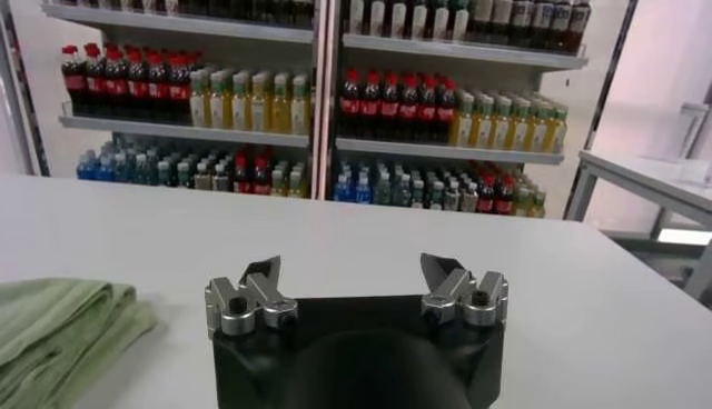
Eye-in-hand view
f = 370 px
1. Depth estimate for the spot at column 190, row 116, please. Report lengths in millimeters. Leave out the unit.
1370
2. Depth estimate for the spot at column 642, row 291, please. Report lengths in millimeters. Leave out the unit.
428
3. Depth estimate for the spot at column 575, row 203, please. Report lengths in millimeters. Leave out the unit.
1309
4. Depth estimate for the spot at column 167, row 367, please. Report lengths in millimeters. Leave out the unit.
269
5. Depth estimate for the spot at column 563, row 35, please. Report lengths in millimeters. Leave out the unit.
1323
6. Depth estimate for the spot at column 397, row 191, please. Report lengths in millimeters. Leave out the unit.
1455
